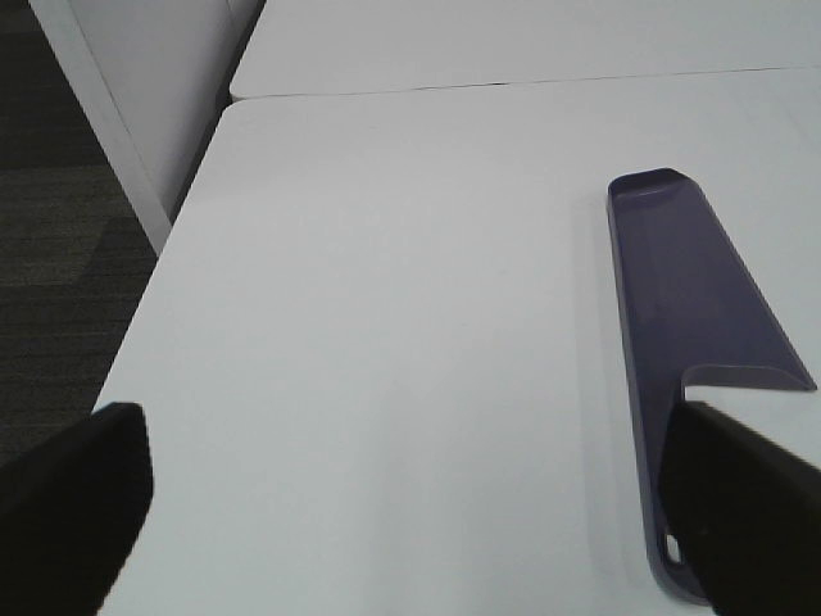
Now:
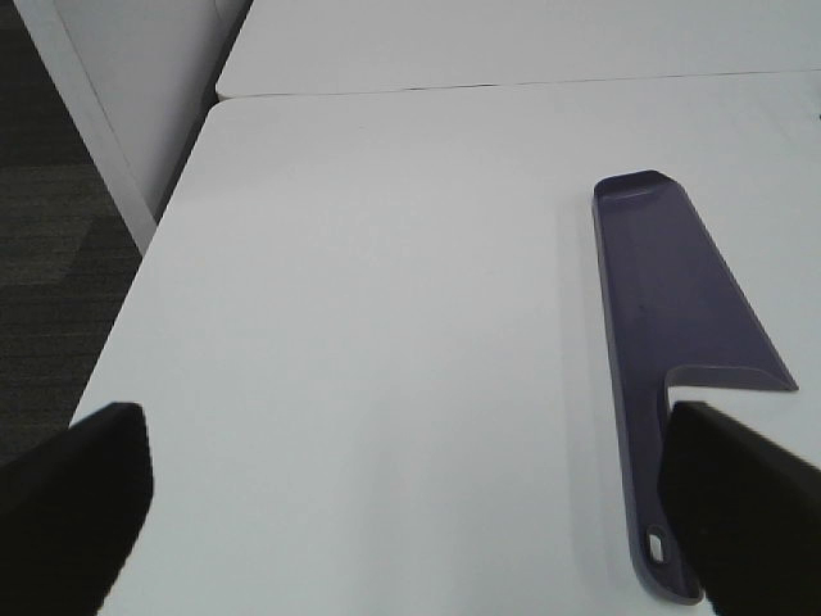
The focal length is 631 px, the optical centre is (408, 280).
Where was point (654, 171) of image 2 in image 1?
[670, 169]
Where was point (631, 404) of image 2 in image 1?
[647, 404]
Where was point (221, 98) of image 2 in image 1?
[234, 99]
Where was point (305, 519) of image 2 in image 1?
[321, 518]
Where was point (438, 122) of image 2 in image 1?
[450, 121]
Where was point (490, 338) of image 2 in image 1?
[504, 337]
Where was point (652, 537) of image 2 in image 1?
[669, 537]
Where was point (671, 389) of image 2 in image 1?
[688, 389]
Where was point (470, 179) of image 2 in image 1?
[483, 178]
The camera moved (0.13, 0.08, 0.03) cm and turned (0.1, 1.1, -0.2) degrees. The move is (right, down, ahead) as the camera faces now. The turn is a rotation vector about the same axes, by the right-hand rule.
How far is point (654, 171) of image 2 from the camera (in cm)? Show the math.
Match in image 1: (670, 169)
Lens distortion: small
Without the rotation = (670, 169) rotated by (-0.1, -1.1, 0.2) degrees = (656, 172)
Shift in x = 656 - 654 = 2 px, too small to triangulate
Estimated depth ~ 55.8 cm
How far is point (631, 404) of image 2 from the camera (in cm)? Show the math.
Match in image 1: (647, 404)
Lens distortion: small
Without the rotation = (647, 404) rotated by (-0.1, -1.1, 0.2) degrees = (633, 405)
Shift in x = 633 - 631 = 2 px, too small to triangulate
Estimated depth ~ 41.8 cm
